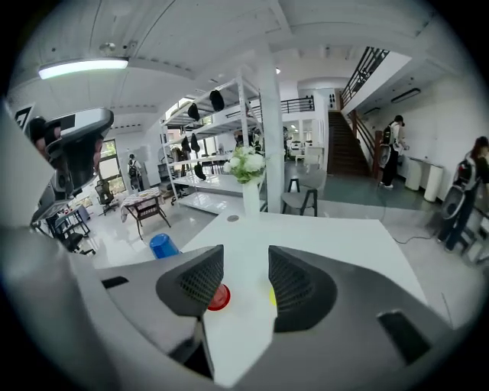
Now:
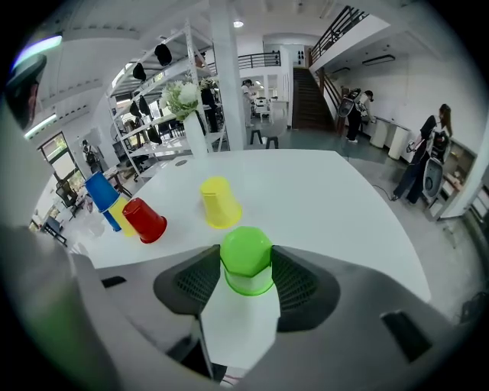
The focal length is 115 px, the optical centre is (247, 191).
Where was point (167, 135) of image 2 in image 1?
[208, 169]
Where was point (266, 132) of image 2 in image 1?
[304, 181]
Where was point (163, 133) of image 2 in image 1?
[205, 166]
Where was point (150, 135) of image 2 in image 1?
[196, 170]
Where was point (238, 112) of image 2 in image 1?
[279, 163]
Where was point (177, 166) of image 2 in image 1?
[229, 222]
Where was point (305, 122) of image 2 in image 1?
[340, 167]
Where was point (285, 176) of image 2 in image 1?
[336, 255]
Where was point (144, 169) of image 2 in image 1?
[183, 195]
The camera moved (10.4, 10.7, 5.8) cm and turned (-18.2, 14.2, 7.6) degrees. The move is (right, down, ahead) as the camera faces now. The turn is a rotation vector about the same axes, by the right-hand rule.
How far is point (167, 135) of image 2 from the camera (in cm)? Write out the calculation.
In image 1: (208, 169)
Lens distortion: too large to triangulate
Estimated depth ≈ 318.4 cm
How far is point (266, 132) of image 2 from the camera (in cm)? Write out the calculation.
In image 1: (304, 181)
Lens distortion: small
With the camera's turn undone = (304, 181) rotated by (18.2, -14.2, -7.6) degrees = (271, 138)
Disparity in y = 138 - 132 = 6 px, too small to triangulate
Estimated depth ≈ 146.1 cm
